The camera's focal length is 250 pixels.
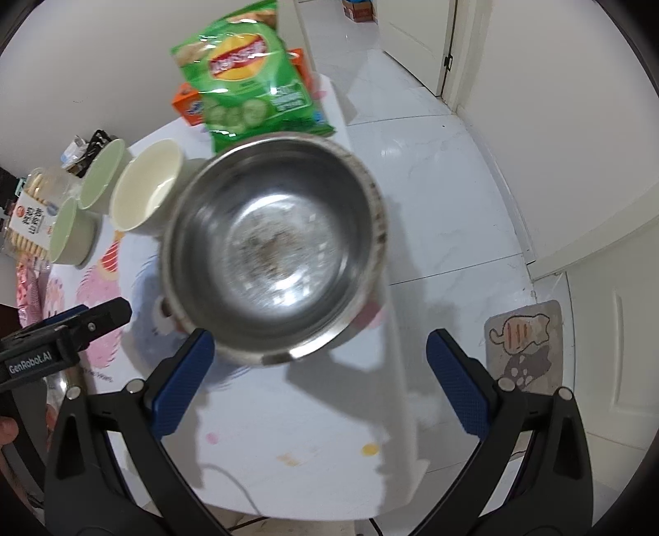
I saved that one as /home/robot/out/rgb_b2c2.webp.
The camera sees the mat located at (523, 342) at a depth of 28 inches.
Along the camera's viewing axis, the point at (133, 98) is 26 inches out.
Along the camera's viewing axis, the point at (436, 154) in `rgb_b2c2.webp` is 40 inches out.
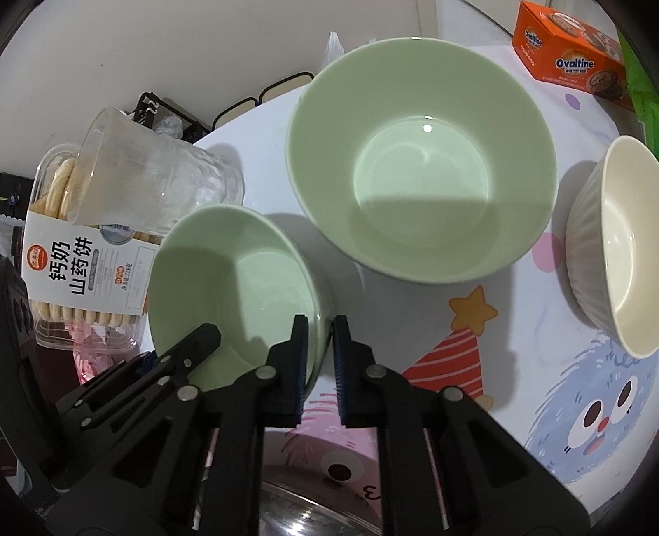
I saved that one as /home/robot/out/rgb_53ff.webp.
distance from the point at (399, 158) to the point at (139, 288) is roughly 10 inches
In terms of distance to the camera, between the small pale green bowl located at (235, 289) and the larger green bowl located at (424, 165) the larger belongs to the small pale green bowl.
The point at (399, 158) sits 6 inches from the camera.
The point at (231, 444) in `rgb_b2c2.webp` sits 7 inches from the camera.
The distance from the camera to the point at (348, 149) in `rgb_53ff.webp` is 5 inches.
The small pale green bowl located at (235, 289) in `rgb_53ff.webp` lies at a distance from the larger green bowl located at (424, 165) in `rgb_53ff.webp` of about 6 inches.
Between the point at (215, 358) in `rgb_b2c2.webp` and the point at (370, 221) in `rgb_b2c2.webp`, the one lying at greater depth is the point at (215, 358) in `rgb_b2c2.webp`.
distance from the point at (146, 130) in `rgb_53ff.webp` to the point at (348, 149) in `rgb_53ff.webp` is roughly 5 inches
